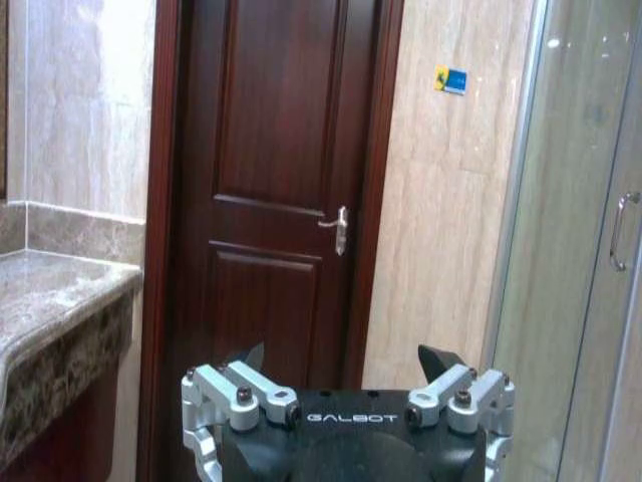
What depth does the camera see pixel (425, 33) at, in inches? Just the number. 47.7
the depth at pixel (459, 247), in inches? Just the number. 51.2
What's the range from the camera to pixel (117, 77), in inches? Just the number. 42.7
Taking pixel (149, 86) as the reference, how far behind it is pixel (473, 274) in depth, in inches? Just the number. 8.6
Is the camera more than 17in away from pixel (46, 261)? yep
